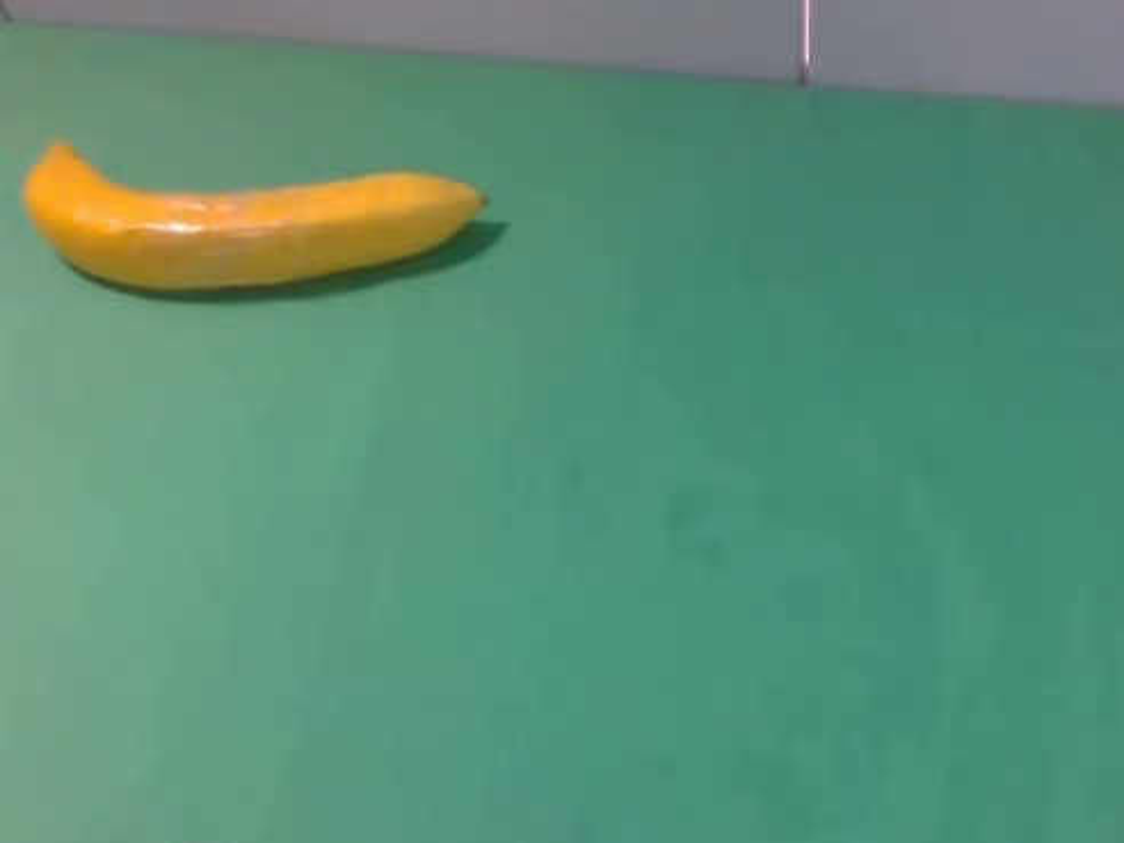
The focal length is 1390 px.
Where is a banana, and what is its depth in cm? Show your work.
Pixel: (247, 225)
Edges: (28, 210), (440, 245)
Size in the image = √((440 - 28)² + (245 - 210)²) = 413 px
Actual size ≈ 16.2 cm
Depth = focal length × actual size / size in the image = 1390 × 16.2 / 413 = 54.5 cm
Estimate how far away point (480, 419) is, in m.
0.520
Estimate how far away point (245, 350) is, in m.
0.544
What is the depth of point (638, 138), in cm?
64.2
